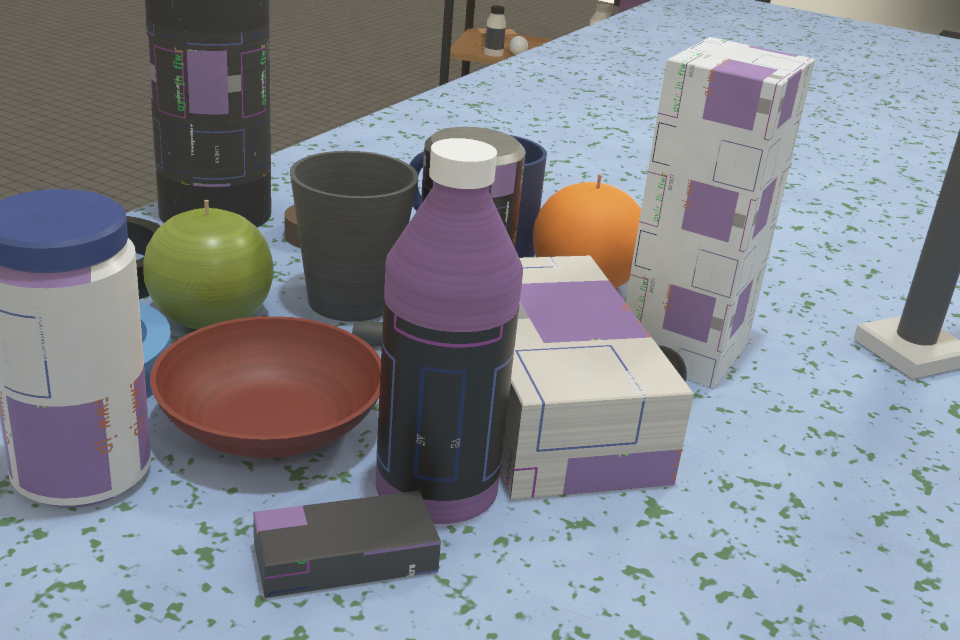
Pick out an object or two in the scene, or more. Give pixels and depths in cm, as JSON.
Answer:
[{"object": "bottle", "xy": [449, 340], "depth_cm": 49.6}, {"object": "box", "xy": [344, 543], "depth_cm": 49.9}]

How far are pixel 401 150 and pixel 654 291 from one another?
0.414 metres

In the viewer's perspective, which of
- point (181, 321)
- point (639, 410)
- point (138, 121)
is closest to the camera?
point (639, 410)

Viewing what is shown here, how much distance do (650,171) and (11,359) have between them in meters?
0.371

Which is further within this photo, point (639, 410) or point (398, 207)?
point (398, 207)

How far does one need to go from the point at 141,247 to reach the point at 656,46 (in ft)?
2.933

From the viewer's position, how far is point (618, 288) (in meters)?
0.803

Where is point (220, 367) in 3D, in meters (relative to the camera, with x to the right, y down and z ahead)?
(-0.154, 0.028, 0.635)

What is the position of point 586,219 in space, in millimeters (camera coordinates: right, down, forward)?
(74, -70, 744)

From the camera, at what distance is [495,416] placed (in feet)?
1.742

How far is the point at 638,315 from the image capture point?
2.275 ft

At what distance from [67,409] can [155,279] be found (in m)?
0.174

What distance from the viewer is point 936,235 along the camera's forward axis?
0.700 m

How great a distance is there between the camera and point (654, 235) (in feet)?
2.183

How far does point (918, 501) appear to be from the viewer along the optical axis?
1.969 ft

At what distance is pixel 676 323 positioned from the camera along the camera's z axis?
68.2cm

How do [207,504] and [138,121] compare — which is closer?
[207,504]

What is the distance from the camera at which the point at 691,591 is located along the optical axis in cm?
52.0
